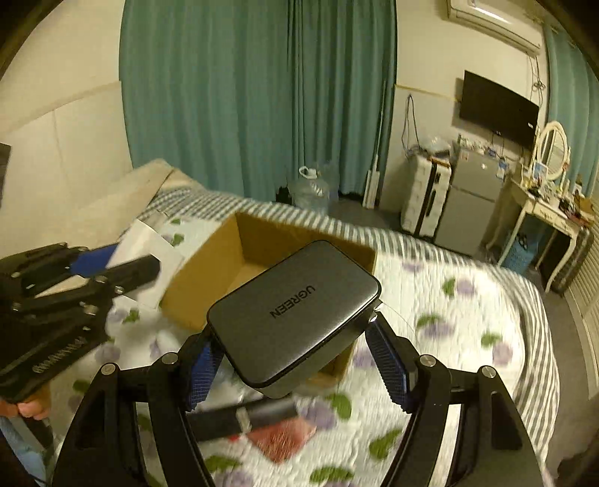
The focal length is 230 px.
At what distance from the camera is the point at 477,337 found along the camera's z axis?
24.4cm

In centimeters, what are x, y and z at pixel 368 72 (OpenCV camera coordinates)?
(58.8, -150.1, 144.4)

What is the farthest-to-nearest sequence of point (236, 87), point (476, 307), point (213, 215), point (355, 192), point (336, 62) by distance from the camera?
point (355, 192)
point (336, 62)
point (236, 87)
point (213, 215)
point (476, 307)

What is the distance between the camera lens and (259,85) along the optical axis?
1.350 metres

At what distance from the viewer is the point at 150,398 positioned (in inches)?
1.99

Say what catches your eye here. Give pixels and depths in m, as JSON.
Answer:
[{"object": "dark grey UGREEN charger block", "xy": [291, 314], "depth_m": 0.083}]

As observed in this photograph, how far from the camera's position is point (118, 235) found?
1.530 ft

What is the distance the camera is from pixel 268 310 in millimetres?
84

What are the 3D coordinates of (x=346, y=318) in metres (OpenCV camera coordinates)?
(0.017, 0.024, 0.081)

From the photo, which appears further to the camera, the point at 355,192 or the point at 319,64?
the point at 355,192

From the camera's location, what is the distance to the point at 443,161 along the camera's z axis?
1239mm

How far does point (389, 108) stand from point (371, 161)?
1.735 feet

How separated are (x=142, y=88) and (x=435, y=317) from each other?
1.315 m

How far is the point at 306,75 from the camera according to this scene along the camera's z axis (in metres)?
1.638

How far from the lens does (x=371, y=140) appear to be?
5.852 feet

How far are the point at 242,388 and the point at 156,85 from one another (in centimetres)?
125.0

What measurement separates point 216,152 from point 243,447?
1.434 metres

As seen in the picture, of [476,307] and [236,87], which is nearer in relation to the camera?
[476,307]
